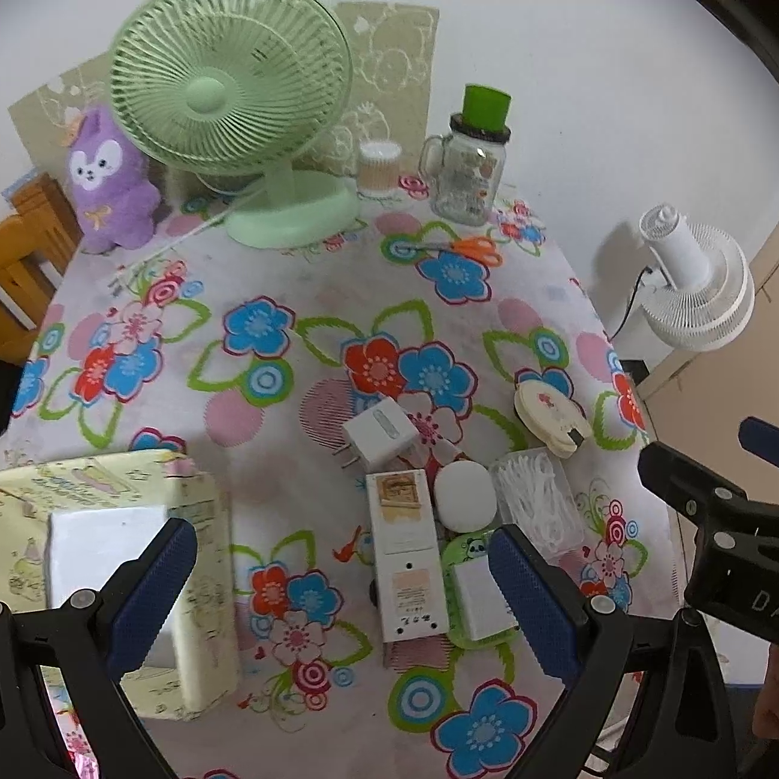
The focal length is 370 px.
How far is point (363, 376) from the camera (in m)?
0.321
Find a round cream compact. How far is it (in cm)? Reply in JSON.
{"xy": [553, 420], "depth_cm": 27.2}
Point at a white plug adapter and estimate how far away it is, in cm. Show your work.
Location: (377, 436)
Endpoints: (352, 452), (407, 415)
Apparent size = √((407 - 352)² + (452 - 415)²) = 66 px
Real size ≈ 5.0 cm
Depth = focal length · real size / apparent size = 370 · 5.0 / 66 = 28.0 cm
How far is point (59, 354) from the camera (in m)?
0.347
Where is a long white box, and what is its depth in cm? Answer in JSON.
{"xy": [404, 546], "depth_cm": 23.8}
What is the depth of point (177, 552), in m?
0.097
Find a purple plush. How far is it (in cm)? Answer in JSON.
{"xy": [109, 180], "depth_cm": 32.5}
